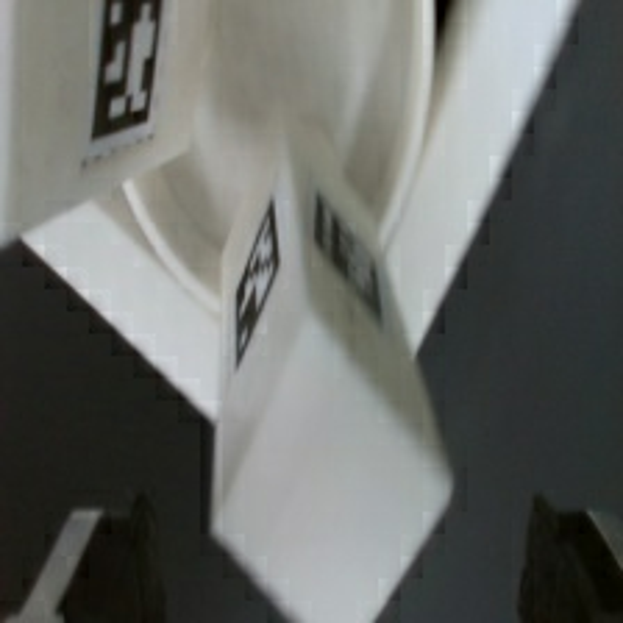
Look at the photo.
Given the surface at (282, 362) and the surface at (599, 460), the farther one from the lens is the surface at (599, 460).
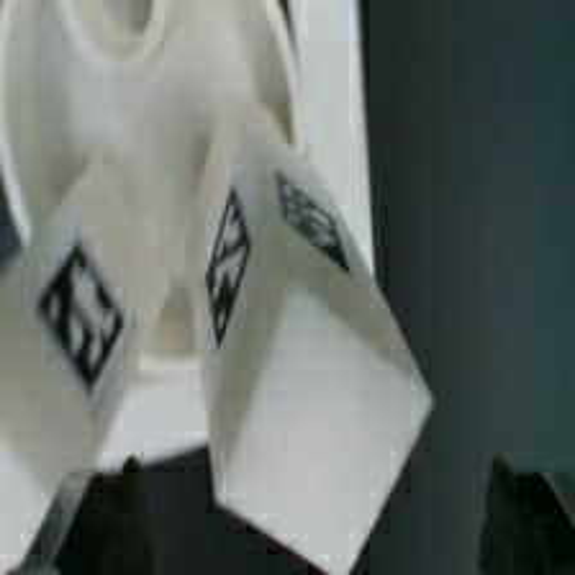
Given the surface at (163, 506) and the surface at (257, 119), the farther one from the lens is the surface at (163, 506).
